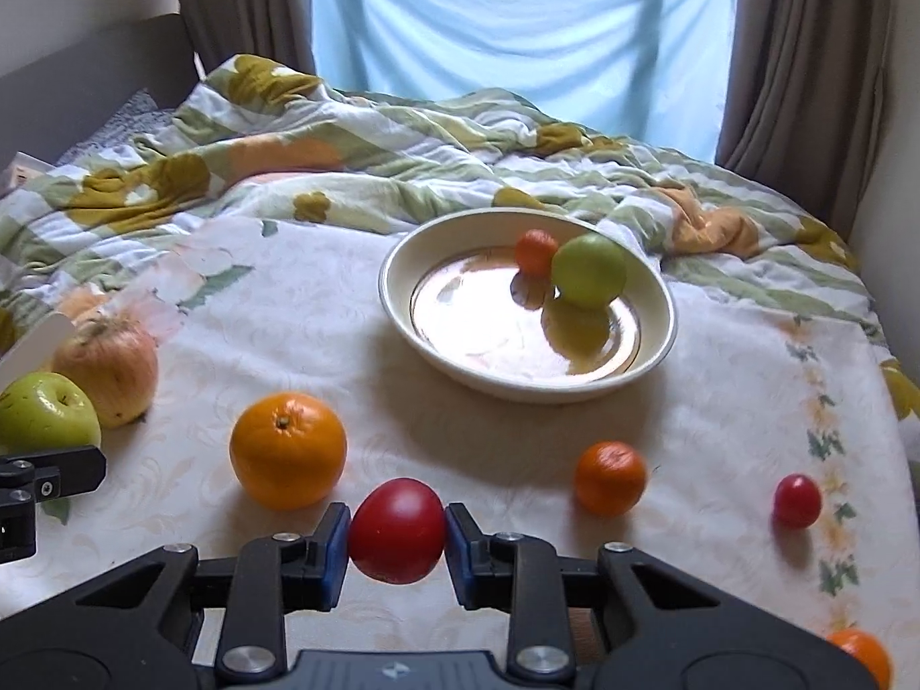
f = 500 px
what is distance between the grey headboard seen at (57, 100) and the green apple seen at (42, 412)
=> About 52.3 inches
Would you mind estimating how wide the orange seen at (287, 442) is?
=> About 2.2 inches
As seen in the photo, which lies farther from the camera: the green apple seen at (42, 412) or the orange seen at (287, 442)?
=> The orange
